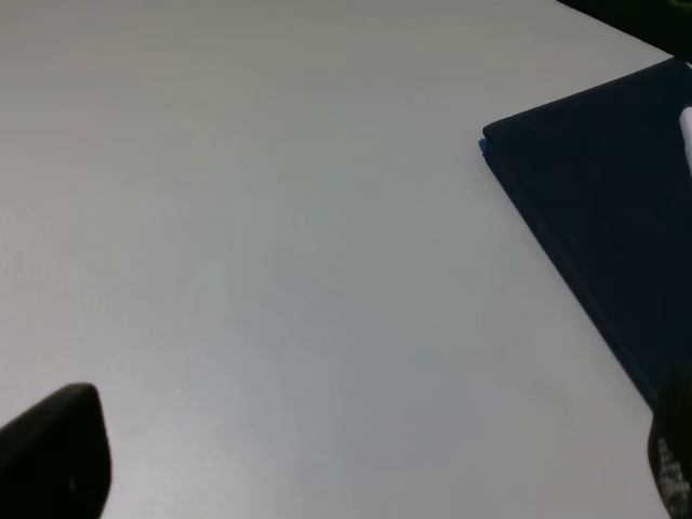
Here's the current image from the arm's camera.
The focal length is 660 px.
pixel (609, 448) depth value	345 mm
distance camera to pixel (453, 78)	493 mm
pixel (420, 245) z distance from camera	417 mm
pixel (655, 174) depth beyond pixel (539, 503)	89 mm
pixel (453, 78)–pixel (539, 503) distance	303 mm
